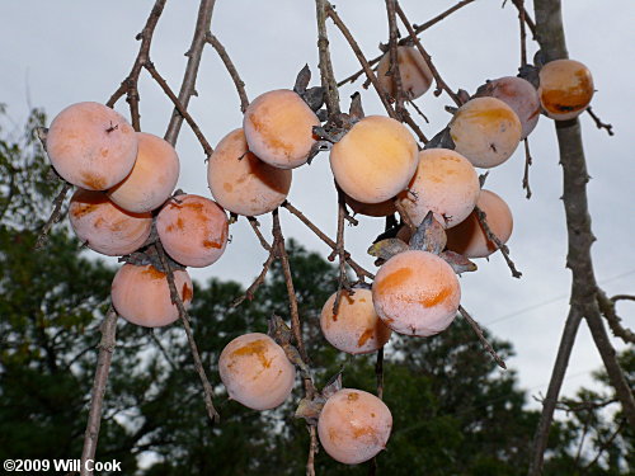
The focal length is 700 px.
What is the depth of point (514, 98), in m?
0.436
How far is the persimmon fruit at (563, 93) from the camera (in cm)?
48.8
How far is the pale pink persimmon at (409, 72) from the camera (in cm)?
50.9
